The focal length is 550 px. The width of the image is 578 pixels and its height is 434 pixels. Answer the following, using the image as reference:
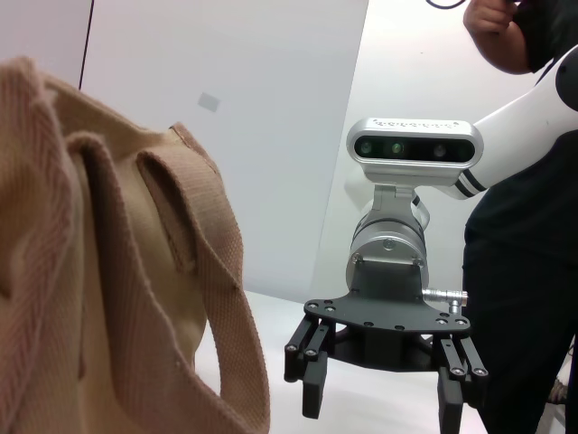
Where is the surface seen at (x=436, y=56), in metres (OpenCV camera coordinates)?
(0.471, -0.500, 1.701)

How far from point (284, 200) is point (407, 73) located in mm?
1079

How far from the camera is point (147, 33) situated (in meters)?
0.773

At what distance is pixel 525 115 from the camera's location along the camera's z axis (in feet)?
2.230

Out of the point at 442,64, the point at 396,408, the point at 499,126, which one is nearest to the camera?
the point at 396,408

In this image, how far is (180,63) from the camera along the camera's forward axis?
30.65 inches

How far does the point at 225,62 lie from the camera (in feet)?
2.542

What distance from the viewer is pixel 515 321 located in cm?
86.0

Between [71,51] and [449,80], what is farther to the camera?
[449,80]

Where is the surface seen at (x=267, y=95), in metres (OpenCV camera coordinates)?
(-0.021, -0.175, 0.777)

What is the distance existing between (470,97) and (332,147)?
3.591ft

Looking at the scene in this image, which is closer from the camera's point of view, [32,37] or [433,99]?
[32,37]

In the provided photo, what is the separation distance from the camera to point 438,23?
5.529ft

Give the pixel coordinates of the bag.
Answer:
(91, 272)

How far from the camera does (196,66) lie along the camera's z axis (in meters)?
0.778

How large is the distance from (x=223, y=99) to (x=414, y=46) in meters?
1.102

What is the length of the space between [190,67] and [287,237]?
27.9 cm

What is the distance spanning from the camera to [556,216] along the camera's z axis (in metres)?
0.811
